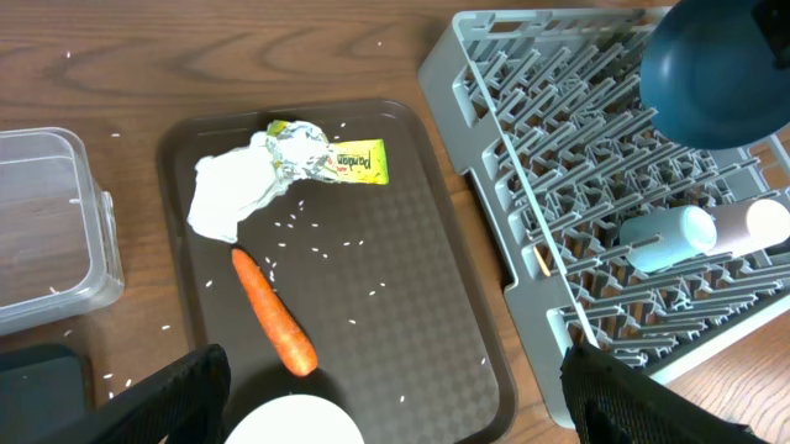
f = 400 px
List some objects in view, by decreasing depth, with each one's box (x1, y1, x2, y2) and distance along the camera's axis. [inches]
1. gray dish rack: [418, 9, 790, 428]; 20.5 in
2. pale pink cup: [705, 199, 790, 257]; 19.0 in
3. light blue cup: [620, 206, 717, 273]; 18.0 in
4. dark gray tray: [158, 100, 516, 444]; 17.2 in
5. white napkin: [188, 132, 291, 243]; 15.9 in
6. orange carrot: [232, 248, 318, 376]; 14.3 in
7. clear plastic container: [0, 128, 123, 335]; 13.8 in
8. dark gray tray: [0, 344, 89, 444]; 12.5 in

